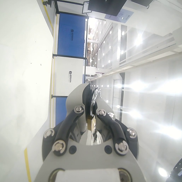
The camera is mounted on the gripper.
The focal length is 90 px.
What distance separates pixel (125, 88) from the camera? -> 4.29 meters.
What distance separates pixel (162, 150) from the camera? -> 2.52 meters.
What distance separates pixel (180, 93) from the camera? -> 2.23 meters.
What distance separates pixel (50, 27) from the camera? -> 2.45 meters.
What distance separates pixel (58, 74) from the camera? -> 3.01 meters.
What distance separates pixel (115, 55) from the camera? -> 5.15 meters.
